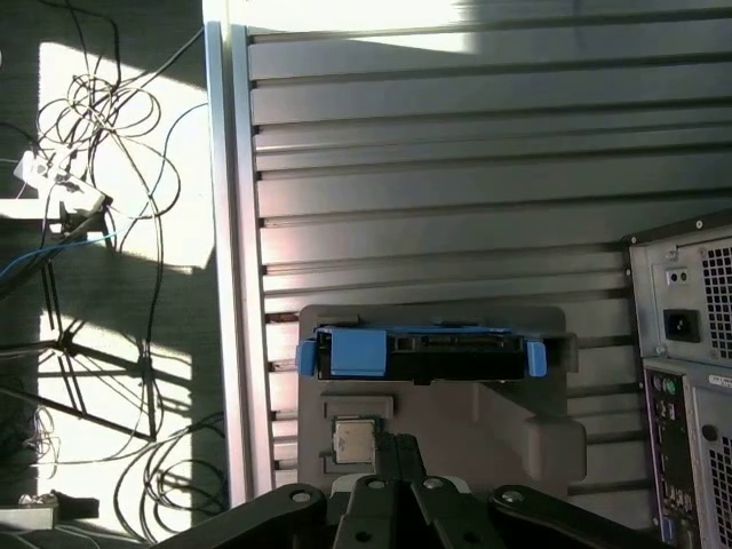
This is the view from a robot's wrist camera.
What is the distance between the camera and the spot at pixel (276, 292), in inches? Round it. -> Around 15 inches.
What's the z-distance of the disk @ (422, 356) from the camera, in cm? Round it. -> 22 centimeters.
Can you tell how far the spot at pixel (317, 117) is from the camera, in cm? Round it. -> About 38 centimeters.
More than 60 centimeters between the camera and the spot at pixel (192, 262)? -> yes
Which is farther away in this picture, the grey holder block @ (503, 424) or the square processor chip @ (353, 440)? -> The square processor chip is deeper.
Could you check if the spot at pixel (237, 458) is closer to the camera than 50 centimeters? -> yes
